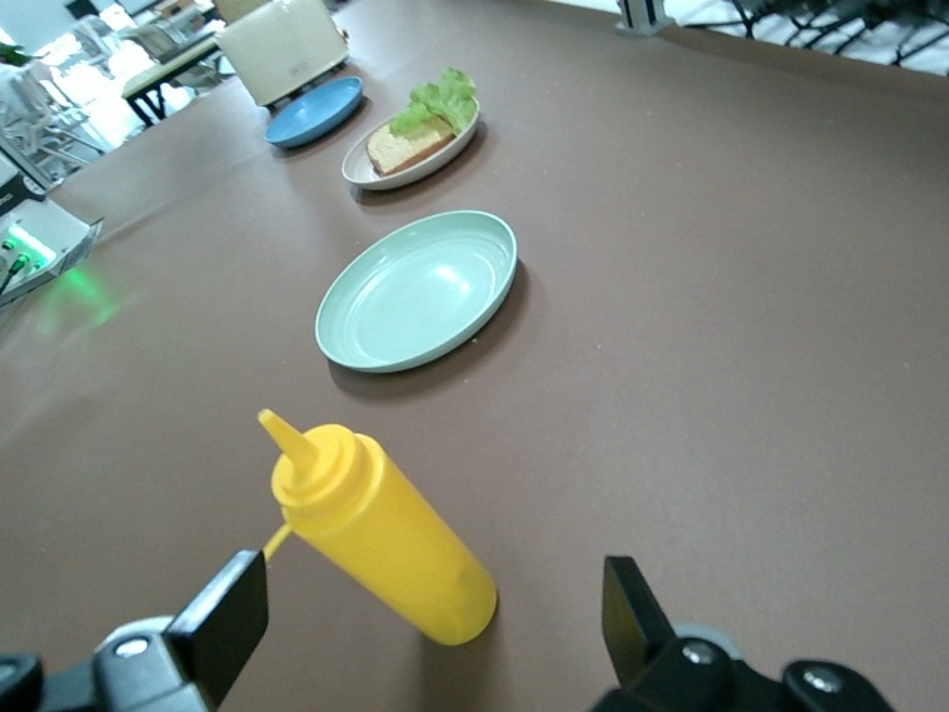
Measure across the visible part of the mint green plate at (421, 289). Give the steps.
Actual size ≈ 19.5 cm
Edges: (321, 351), (515, 235)
Apparent size = √((515 - 321)² + (351 - 235)²) = 226 px
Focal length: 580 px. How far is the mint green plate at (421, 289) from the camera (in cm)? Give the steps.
Depth = focal length × actual size / apparent size = 580 × 19.5 / 226 = 50.0 cm
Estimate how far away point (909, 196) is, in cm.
38.8
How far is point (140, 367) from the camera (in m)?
0.666
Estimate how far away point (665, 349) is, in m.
0.383
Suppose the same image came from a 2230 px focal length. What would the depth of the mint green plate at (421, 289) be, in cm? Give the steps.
Depth = focal length × actual size / apparent size = 2230 × 19.5 / 226 = 192.4 cm
